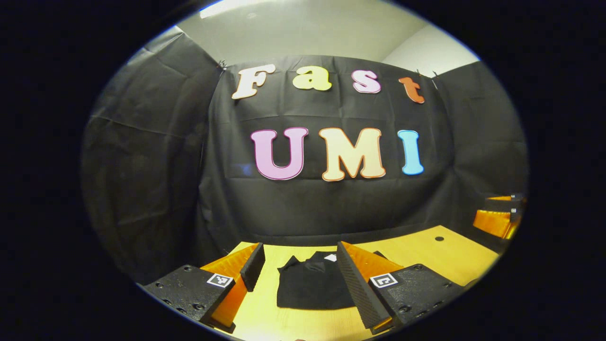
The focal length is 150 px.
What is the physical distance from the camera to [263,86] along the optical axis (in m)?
0.752

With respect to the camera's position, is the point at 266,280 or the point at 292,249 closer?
the point at 266,280

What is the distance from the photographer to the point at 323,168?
0.704 metres

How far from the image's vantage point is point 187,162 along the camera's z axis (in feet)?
1.924

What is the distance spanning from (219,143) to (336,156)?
64.7cm

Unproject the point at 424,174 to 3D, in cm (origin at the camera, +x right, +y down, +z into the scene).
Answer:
(70.4, 1.9, 65.4)

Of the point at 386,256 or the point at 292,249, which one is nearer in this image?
the point at 386,256

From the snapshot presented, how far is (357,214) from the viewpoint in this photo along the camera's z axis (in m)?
0.698

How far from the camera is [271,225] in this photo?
0.725 metres

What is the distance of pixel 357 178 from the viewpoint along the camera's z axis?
27.09 inches

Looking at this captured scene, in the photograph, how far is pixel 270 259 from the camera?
1.481 ft

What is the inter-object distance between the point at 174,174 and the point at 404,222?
48.55 inches

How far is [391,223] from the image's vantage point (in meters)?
0.697

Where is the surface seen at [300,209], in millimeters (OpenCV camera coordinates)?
(-13, 209, 713)

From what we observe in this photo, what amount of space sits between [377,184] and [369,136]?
278 millimetres

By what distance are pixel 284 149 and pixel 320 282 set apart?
2.123 feet

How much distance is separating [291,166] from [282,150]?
104 mm

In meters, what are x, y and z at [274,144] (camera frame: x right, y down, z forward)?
(-0.144, -0.158, 0.730)

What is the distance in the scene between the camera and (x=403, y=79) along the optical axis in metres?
0.686

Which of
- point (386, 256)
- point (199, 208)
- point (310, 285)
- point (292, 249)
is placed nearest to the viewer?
point (310, 285)

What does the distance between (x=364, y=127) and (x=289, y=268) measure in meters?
0.780

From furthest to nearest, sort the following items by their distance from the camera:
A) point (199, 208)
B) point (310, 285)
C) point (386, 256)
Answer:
1. point (199, 208)
2. point (386, 256)
3. point (310, 285)
